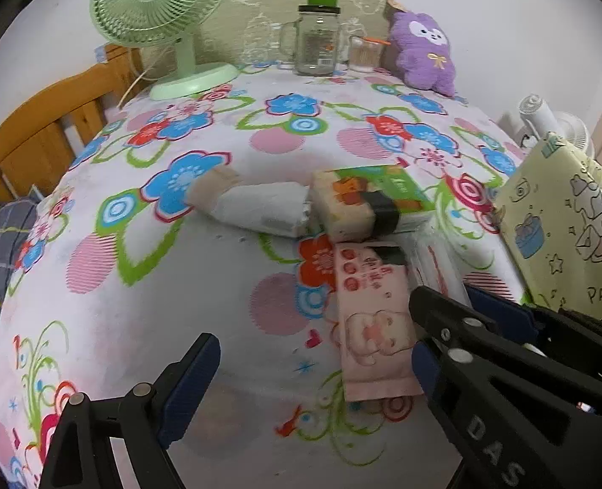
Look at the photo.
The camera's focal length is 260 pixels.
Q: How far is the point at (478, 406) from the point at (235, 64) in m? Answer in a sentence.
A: I'd say 0.647 m.
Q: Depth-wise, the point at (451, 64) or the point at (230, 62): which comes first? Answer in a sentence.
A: The point at (451, 64) sits closer.
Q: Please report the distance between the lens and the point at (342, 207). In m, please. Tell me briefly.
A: Roughly 0.151 m from the viewpoint.
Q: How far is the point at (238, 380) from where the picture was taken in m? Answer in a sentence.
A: The point at (238, 380) sits about 0.112 m away.
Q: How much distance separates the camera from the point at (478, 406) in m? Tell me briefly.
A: Looks like 0.040 m.
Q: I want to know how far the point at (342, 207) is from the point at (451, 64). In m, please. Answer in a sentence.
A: The distance is about 0.512 m.
